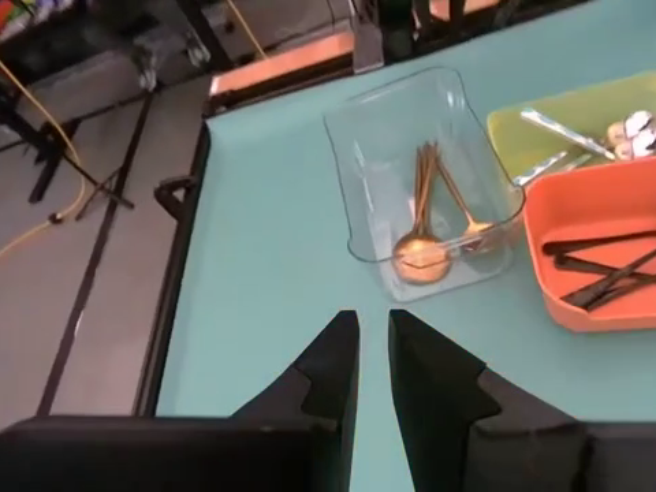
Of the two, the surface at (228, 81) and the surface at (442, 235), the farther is the surface at (228, 81).
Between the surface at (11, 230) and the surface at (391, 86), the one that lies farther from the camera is the surface at (11, 230).
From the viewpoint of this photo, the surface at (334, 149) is 0.663 meters away.
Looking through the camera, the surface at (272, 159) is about 0.710 meters away.
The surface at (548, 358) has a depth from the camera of 0.411 meters.
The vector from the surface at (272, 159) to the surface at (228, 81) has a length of 0.282 meters.
